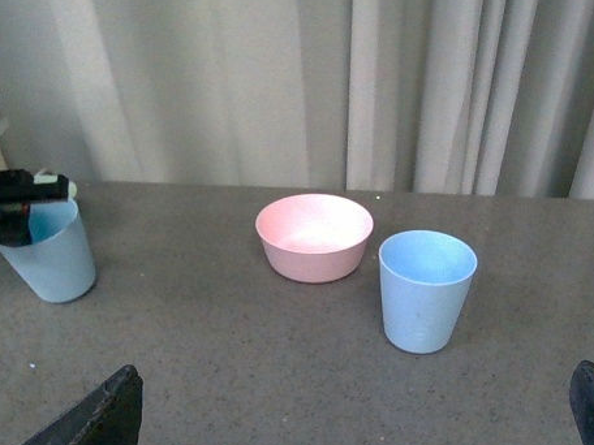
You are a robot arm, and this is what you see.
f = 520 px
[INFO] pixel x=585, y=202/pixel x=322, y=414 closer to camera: Pixel x=322, y=414
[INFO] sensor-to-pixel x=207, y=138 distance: 72 cm
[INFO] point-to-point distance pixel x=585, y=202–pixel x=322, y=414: 49 cm
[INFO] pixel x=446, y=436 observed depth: 36 cm
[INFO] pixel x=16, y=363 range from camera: 43 cm
